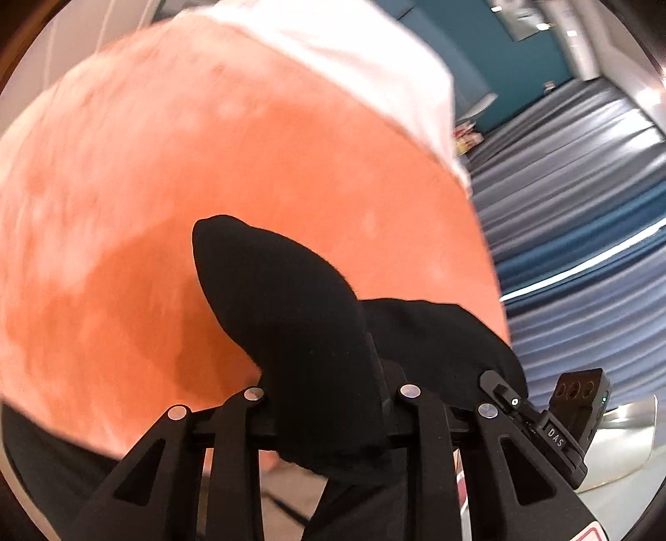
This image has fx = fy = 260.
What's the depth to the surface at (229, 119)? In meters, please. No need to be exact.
About 0.39 meters
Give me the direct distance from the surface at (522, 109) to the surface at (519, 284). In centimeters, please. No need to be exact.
About 162 centimeters
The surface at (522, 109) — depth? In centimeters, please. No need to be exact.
About 146 centimeters
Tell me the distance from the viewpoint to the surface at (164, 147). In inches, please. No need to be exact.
About 11 inches
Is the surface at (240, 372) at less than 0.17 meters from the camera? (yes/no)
No
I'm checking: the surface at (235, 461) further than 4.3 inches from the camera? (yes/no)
No
